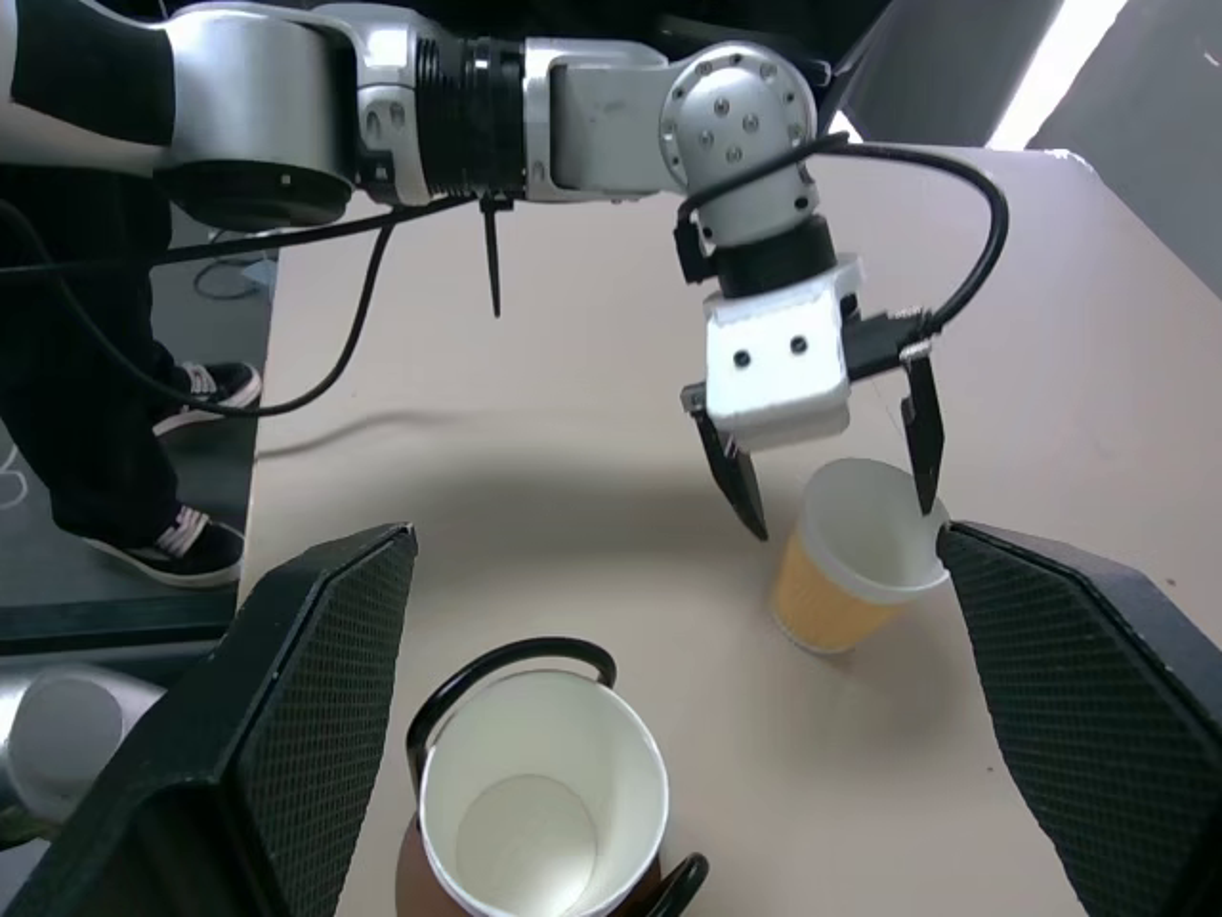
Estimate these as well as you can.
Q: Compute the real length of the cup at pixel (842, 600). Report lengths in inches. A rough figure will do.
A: 4 inches
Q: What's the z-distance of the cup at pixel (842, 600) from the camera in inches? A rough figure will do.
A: 13 inches
